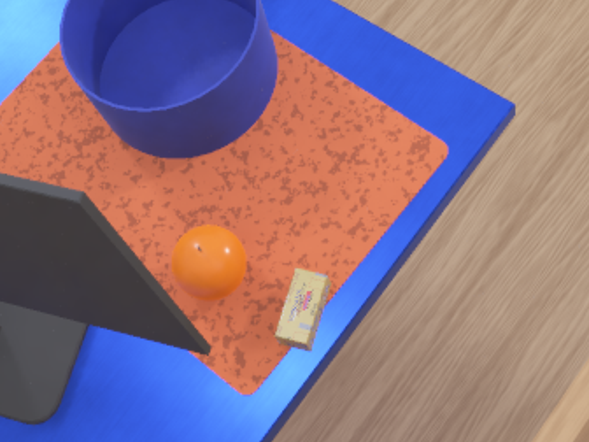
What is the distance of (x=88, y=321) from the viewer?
1049mm

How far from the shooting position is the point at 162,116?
1.148 meters

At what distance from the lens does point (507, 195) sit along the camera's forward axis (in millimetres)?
2051

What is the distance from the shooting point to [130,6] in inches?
50.79

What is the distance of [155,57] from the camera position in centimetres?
128.7

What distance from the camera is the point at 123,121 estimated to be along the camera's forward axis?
1177 mm

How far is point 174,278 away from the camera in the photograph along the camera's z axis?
3.788 feet

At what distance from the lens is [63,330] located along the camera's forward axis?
1.184m

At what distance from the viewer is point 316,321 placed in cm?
114.0
